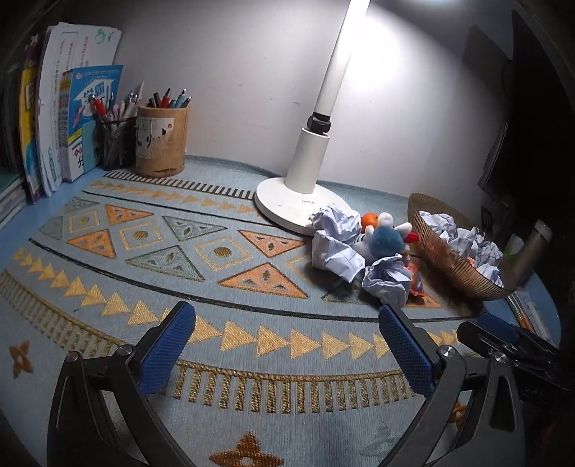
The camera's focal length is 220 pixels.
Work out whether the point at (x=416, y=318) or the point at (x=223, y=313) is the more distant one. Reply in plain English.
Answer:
I think the point at (x=416, y=318).
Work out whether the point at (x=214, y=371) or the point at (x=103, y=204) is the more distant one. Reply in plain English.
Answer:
I think the point at (x=103, y=204).
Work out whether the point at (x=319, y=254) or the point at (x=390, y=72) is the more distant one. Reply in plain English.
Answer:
I think the point at (x=390, y=72).
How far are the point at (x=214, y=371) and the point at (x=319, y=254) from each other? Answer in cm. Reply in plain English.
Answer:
Somewhere around 14.4 centimeters.
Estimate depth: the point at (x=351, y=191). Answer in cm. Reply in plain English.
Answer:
Around 43.5 centimeters.
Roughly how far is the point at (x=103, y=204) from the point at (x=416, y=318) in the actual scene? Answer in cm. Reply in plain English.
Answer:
Roughly 43.7 centimeters.
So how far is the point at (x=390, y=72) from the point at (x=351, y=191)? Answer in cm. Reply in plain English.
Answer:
Somewhere around 26.5 centimeters.
